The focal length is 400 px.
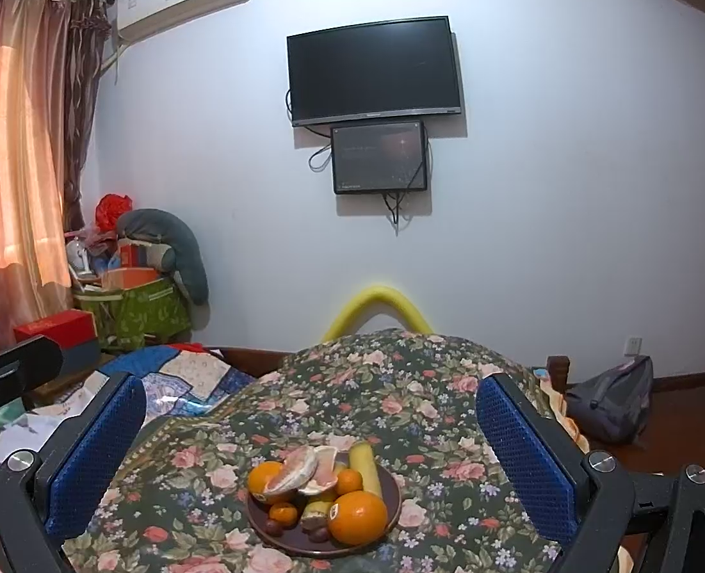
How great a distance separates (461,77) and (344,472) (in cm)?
156.4

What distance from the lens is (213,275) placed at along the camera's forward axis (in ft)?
6.35

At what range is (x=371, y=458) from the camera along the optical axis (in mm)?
501

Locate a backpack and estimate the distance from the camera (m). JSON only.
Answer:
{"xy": [612, 397], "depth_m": 1.264}

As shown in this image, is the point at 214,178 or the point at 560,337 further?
the point at 214,178

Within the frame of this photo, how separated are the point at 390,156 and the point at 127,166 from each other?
4.898 feet

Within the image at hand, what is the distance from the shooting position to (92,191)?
1.97m

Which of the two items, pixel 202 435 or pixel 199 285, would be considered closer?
pixel 202 435

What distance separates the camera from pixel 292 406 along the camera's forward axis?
757 millimetres

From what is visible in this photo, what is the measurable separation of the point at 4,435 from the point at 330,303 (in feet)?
4.69

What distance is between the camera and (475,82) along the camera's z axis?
145.2 centimetres

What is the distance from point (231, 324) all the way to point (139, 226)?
0.70m

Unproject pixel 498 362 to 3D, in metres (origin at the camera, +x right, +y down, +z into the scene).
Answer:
(0.333, 0.173, 0.847)

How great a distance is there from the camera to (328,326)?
1.85 metres

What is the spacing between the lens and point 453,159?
61.28 inches

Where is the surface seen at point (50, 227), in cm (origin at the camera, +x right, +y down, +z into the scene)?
(-148.9, -28.1, 154.0)

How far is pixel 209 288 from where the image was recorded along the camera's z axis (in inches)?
76.97
